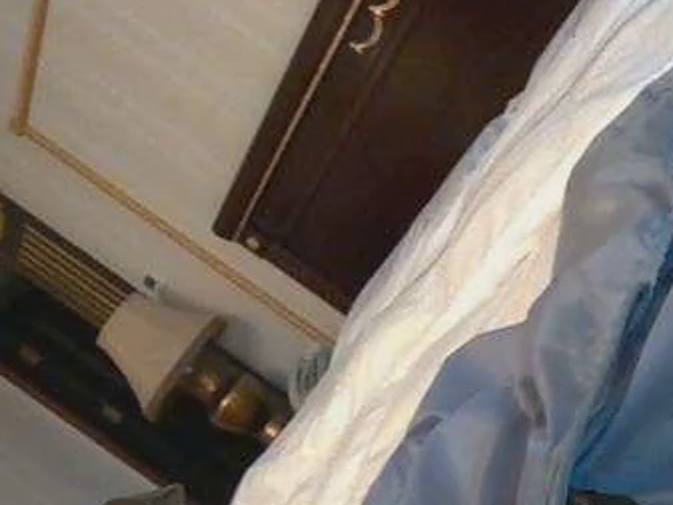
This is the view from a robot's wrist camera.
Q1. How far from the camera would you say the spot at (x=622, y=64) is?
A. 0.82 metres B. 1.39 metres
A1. A

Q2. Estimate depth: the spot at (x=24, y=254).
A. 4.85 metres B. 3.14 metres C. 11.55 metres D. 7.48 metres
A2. B

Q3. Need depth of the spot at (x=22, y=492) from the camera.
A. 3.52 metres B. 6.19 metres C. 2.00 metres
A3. A

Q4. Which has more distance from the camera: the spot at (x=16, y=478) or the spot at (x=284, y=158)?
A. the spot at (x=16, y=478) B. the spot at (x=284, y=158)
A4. A

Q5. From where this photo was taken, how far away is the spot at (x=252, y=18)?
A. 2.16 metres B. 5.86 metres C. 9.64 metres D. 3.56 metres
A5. A

